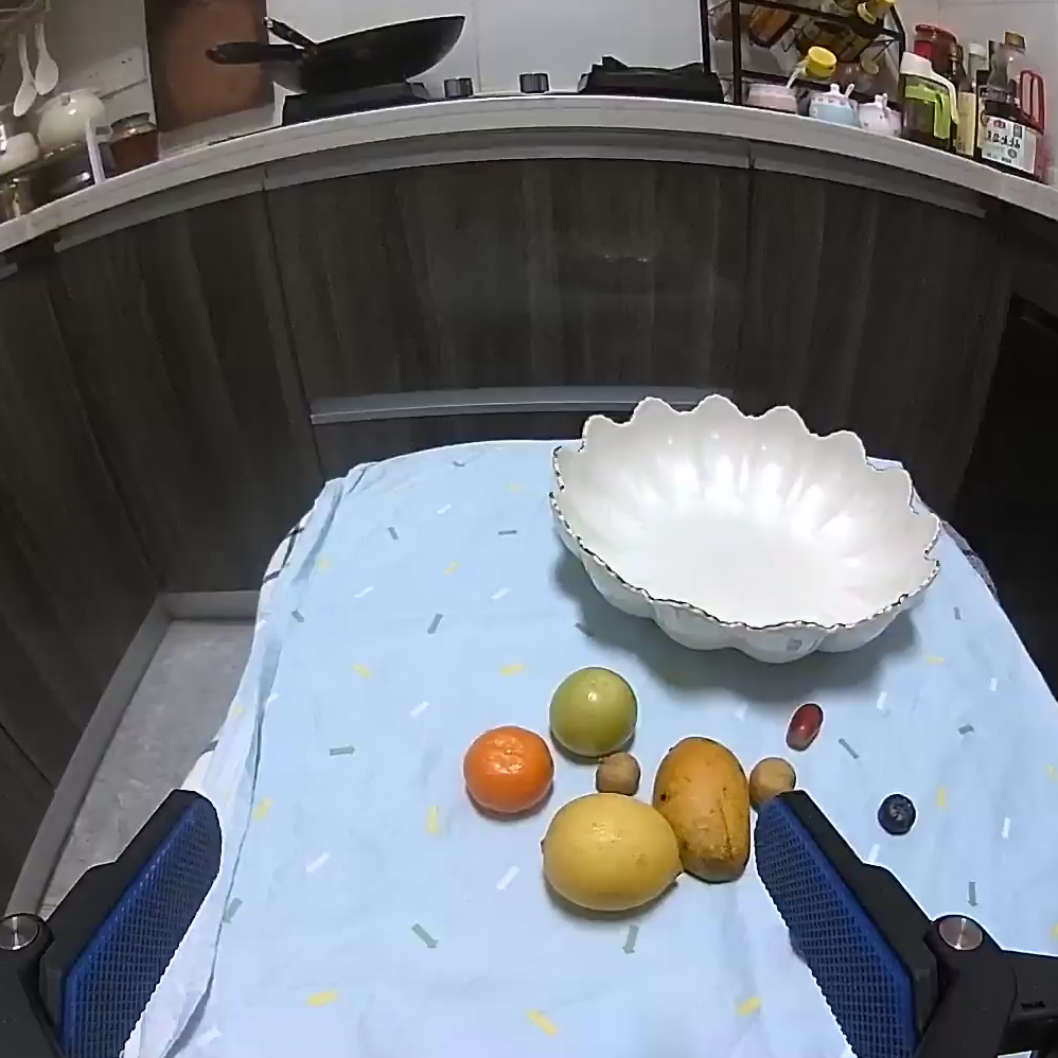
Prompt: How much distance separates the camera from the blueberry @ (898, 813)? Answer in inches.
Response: 11.2 in, roughly.

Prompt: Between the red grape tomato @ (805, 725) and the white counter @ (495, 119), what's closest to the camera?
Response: The nearer one is the red grape tomato.

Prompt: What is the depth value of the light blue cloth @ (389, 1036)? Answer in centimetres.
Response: Roughly 23.8 cm.

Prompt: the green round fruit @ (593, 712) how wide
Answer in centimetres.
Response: Something like 4.8 cm.

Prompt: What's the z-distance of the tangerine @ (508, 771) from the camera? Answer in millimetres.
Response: Its depth is about 310 mm.

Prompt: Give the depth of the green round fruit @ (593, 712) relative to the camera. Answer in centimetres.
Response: Maybe 33.0 cm.

